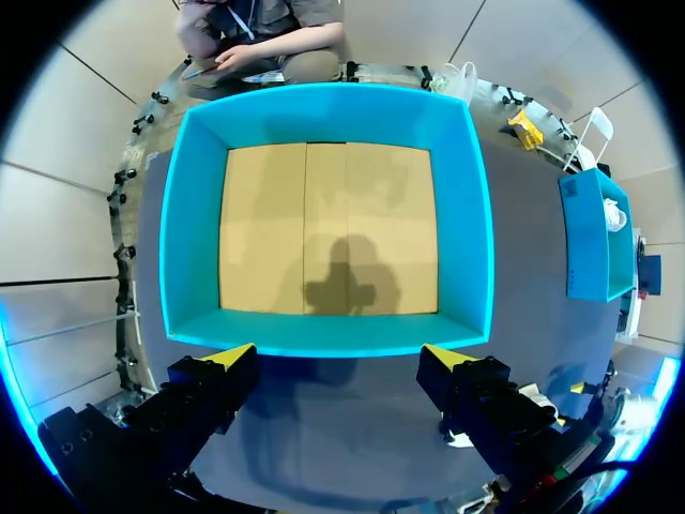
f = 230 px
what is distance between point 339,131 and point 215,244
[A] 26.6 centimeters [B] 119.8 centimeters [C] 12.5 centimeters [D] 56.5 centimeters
[A]
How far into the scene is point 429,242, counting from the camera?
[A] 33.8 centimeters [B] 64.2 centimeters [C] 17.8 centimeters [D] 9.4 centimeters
[A]
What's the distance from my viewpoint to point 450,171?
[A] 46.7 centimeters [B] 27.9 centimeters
[B]
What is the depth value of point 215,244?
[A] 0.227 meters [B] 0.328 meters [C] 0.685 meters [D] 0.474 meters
[B]
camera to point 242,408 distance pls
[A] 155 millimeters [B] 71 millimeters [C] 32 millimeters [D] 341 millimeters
[D]
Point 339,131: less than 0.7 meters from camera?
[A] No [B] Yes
[B]
